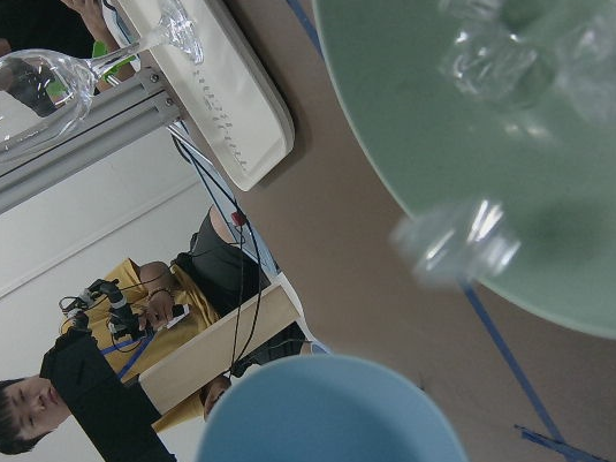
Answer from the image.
How far off is pixel (264,237) from whoever took this picture in cm?

66.7 centimeters

How far off is pixel (525,8) from whoever took this picture in cm?

16.1 centimeters

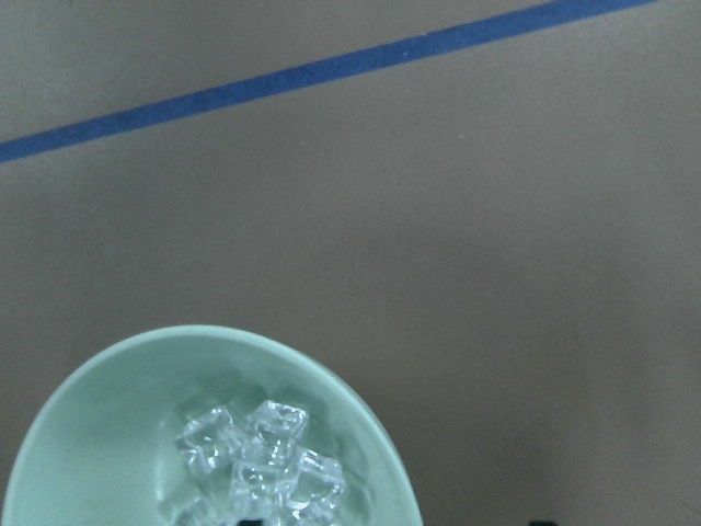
How far off is pixel (517,455) from whoever took this picture in cm?

18.2 centimeters

How far off is pixel (644,64) from whoever took this picture in cm?

18.3 centimeters

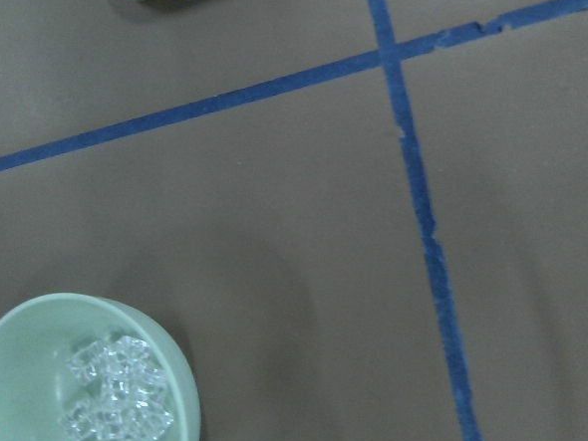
How far off is pixel (99,24) from whoever took this picture in cm?

30.7 centimeters

How far off is pixel (554,176) from whoever took this picture in cm?

23.6 centimeters

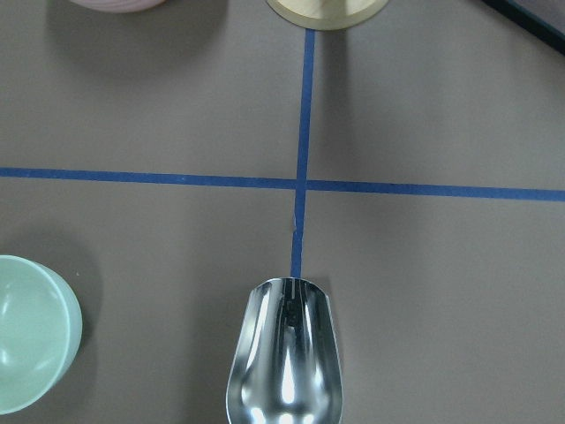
How far off is pixel (517,411) from whoever took this picture in cm?

35.3 centimeters

How far off is pixel (231,23) from whoever took this picture in cm?

42.1 centimeters

